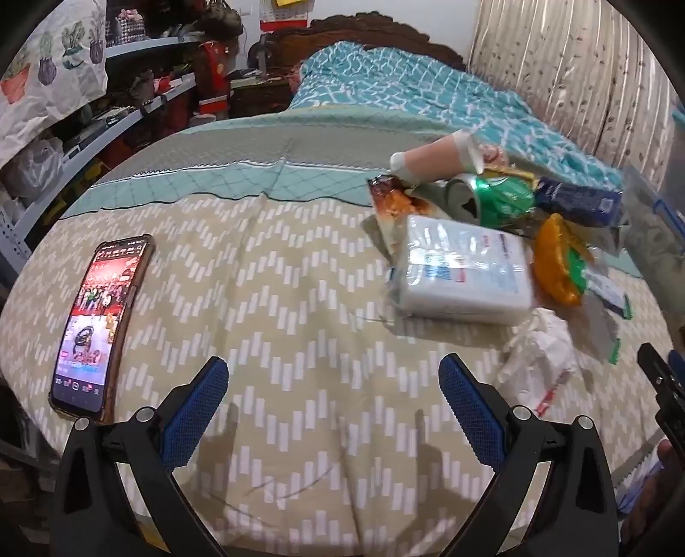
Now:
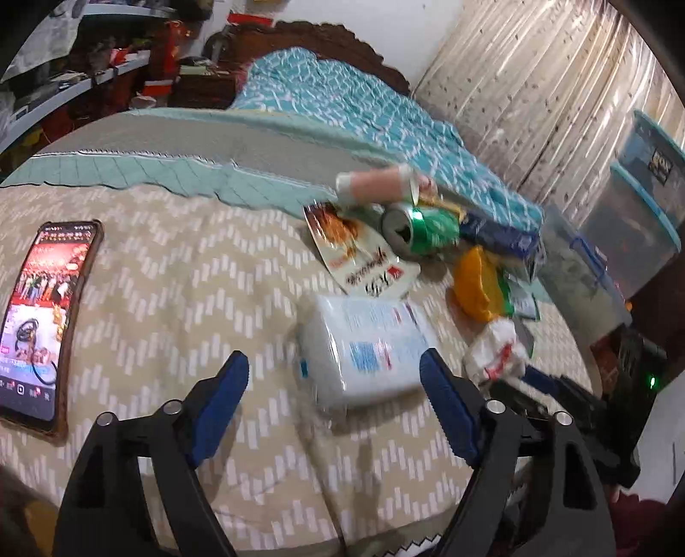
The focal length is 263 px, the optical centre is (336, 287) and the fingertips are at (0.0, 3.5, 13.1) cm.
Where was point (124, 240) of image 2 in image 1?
[173, 249]
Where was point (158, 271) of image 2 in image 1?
[205, 274]
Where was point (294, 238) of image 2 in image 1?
[348, 227]
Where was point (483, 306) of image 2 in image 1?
[564, 283]
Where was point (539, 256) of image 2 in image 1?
[623, 221]
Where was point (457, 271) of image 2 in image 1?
[535, 245]
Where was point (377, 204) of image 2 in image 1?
[440, 179]
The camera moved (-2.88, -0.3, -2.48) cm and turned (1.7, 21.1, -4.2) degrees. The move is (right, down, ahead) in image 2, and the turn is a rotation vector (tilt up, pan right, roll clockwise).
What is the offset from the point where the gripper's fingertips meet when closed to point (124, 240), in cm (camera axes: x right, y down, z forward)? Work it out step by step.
Match in image 1: (173, 249)
Lens distortion: too large to triangulate
Depth: about 15.8 cm
Right of the camera: about -17.0 cm
Down from the camera: about -3.8 cm
From the fingertips = (right, down, depth) - fingertips = (-17.0, -3.8, 15.8) - (0.0, 3.5, 13.1) = (-17.0, -7.3, 2.7) cm
Is that point where the fingertips would close? no
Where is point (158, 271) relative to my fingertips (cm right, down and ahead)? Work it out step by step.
Match in image 1: (205, 274)
Lens distortion: too large to triangulate
Depth: about 16.0 cm
Right of the camera: about -12.9 cm
Down from the camera: about -1.2 cm
From the fingertips = (right, down, depth) - fingertips = (-12.9, -1.2, 16.0) - (0.0, 3.5, 13.1) = (-12.9, -4.7, 2.9) cm
Is that point where the fingertips would close? no
